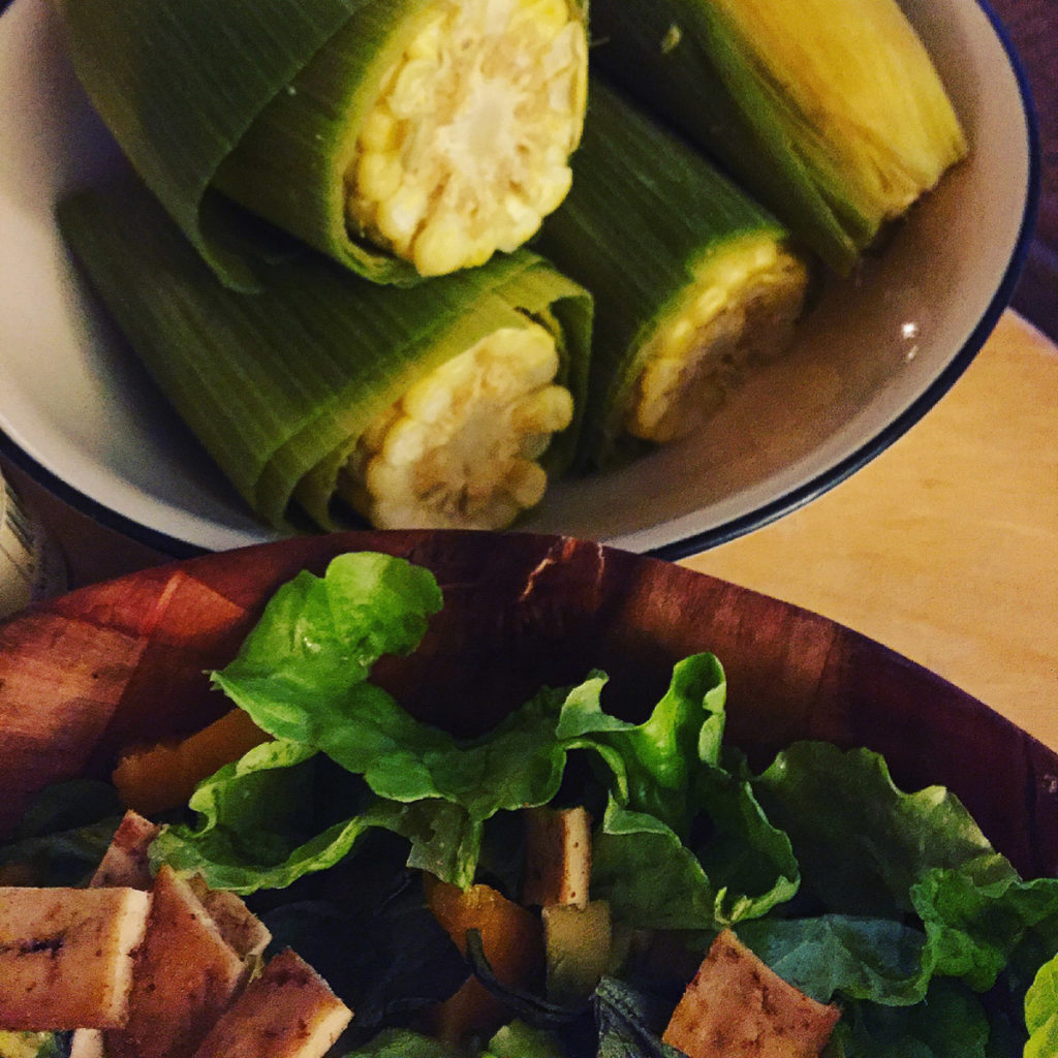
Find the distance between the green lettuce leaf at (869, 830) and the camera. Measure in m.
0.300 metres.
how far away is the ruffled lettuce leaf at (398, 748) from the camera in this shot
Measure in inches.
12.1 inches.
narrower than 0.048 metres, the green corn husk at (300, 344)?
No.
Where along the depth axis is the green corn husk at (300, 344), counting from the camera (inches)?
15.0 inches.
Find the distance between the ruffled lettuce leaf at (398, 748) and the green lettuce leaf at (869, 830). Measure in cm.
9.0 centimetres.
